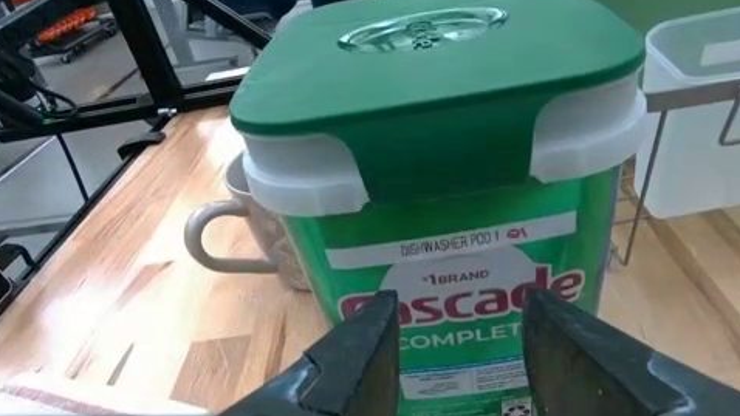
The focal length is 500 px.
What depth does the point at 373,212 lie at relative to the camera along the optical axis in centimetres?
15.1

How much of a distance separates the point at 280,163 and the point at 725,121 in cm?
21.2

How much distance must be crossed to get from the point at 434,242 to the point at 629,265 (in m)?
0.23

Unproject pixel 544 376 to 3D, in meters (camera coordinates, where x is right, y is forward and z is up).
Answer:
(0.032, 0.089, -0.031)

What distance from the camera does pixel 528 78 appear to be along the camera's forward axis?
0.13 metres

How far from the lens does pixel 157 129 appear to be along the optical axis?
74.8cm

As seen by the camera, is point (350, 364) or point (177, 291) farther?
point (177, 291)

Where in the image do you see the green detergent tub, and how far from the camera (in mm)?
[443,156], 137 mm

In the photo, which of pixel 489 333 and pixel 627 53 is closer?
pixel 627 53

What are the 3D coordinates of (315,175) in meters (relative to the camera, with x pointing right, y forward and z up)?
(-0.015, 0.145, 0.009)

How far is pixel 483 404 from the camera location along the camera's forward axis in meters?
0.21

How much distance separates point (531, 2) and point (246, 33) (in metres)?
0.62

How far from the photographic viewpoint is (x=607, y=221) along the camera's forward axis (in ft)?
0.52

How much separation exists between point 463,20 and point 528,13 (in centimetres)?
2.3

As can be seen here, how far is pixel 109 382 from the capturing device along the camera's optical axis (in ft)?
1.11

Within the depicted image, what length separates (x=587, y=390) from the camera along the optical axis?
7.2 cm

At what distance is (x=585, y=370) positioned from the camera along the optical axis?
0.237 feet

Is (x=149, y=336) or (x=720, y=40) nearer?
(x=720, y=40)
